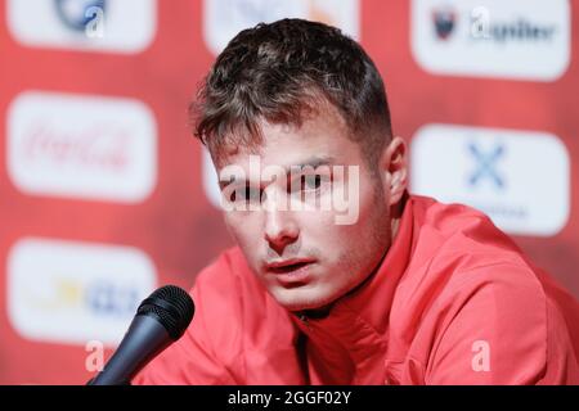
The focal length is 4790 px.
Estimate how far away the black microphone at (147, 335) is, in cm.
400.7
